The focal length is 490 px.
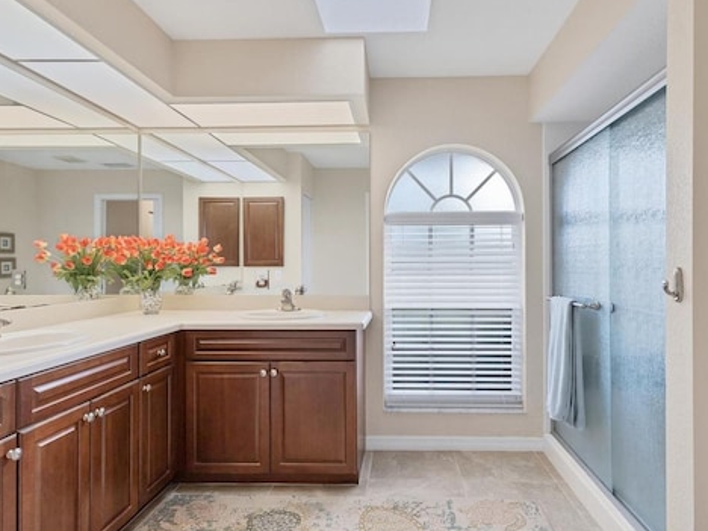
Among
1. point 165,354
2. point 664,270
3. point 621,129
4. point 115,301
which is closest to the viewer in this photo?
point 664,270

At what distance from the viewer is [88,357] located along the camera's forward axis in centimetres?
189

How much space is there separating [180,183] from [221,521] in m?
1.98

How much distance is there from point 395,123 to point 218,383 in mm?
1914

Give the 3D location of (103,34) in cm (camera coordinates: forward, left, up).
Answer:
(216, 107, 100)

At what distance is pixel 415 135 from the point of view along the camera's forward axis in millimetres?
3152

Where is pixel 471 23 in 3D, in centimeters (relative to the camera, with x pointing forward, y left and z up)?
(245, -60, 123)

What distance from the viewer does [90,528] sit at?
1.88 m

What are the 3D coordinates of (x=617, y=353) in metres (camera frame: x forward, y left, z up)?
(2.09, -1.18, -0.39)

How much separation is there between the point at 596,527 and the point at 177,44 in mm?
3236

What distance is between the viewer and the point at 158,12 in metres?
2.48

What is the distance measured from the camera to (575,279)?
263cm

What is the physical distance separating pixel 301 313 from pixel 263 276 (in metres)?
0.45

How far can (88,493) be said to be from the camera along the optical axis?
1874 mm

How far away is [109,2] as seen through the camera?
2.21m

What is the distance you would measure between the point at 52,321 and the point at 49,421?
3.25 feet

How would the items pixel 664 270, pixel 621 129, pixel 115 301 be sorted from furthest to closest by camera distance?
pixel 115 301, pixel 621 129, pixel 664 270

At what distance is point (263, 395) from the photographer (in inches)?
103

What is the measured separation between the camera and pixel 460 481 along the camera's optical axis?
8.69ft

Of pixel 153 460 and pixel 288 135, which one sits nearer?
pixel 153 460

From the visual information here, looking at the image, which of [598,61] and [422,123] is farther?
[422,123]

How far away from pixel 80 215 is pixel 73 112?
539mm

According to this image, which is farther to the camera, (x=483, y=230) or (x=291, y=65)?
(x=483, y=230)
